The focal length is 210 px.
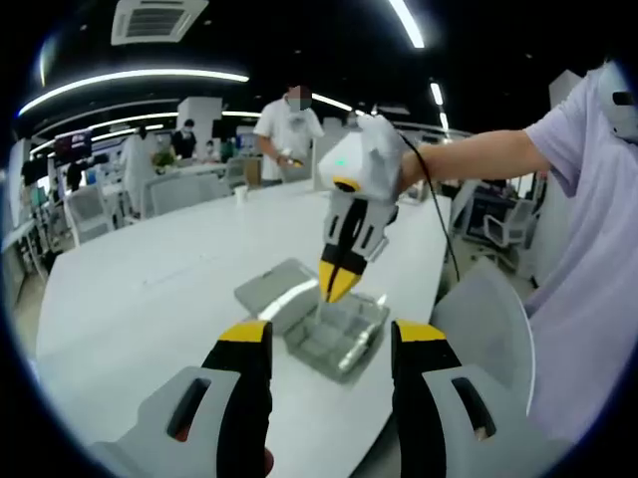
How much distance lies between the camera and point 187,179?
3.284 ft

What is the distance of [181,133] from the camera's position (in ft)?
10.310

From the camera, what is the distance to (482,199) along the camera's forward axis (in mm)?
2253

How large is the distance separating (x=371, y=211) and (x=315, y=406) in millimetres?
270

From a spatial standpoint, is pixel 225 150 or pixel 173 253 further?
pixel 225 150

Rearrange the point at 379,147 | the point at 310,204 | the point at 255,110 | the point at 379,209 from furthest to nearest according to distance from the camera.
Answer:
1. the point at 255,110
2. the point at 310,204
3. the point at 379,209
4. the point at 379,147

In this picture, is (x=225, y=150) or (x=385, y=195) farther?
(x=225, y=150)

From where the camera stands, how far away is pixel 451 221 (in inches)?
42.43

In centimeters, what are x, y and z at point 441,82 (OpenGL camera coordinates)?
(228.5, 303.3, -301.5)

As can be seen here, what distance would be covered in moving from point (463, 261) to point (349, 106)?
185.17 inches

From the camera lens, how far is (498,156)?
0.687ft

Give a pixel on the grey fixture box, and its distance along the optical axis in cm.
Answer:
(334, 334), 30.5 cm

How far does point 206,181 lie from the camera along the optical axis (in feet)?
3.616

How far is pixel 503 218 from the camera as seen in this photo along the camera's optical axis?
1.771 meters

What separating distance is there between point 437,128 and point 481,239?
3.845 m

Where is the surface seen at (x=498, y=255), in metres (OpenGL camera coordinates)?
(2.136, -0.287, -2.001)

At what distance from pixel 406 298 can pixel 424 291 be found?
63 mm

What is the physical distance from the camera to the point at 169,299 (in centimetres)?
36.9
